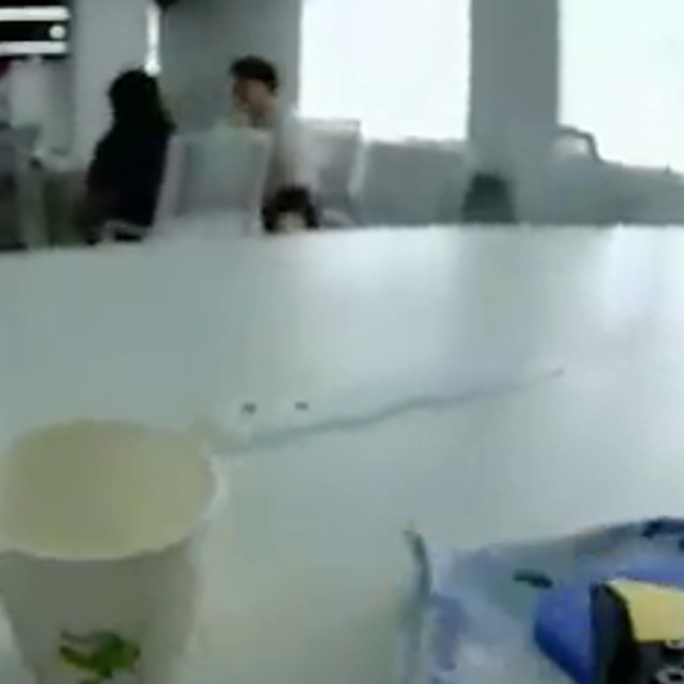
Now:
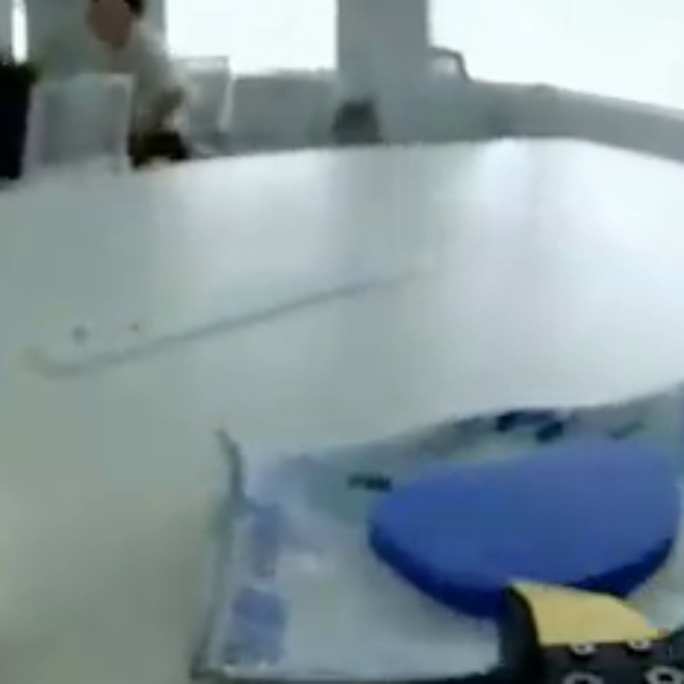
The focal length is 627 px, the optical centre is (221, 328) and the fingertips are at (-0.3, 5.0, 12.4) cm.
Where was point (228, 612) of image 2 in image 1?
out of view
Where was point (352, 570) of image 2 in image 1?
[519, 662]
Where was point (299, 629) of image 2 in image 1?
out of view
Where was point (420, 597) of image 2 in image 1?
out of view
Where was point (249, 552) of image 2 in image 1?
[434, 643]
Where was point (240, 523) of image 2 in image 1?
[427, 615]
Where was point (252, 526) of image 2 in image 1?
[437, 618]
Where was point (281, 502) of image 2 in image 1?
[460, 597]
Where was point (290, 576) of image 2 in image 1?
[467, 666]
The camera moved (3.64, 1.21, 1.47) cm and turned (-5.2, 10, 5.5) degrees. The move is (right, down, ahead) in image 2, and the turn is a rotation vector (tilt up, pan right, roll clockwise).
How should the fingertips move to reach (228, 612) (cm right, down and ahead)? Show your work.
In image 1: out of view, so can't triangulate
Estimated depth ≈ 15.7 cm
Right of the camera ≈ 0.2 cm
Down from the camera ≈ 7.7 cm
Offset = (right, down, depth) - fingertips = (0.2, 7.7, 15.7) - (-0.3, 5.0, 12.4) = (0.5, 2.7, 3.3) cm
Would closing now pinch that exact spot? no
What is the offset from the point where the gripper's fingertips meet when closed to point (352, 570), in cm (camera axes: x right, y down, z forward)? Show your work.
In image 1: (519, 662)
Lens distortion: too large to triangulate
Estimated depth ≈ 17.3 cm
Right of the camera ≈ 3.9 cm
Down from the camera ≈ 7.2 cm
Offset = (right, down, depth) - fingertips = (3.9, 7.2, 17.3) - (-0.3, 5.0, 12.4) = (4.2, 2.2, 4.9) cm
Would closing now pinch that exact spot? no
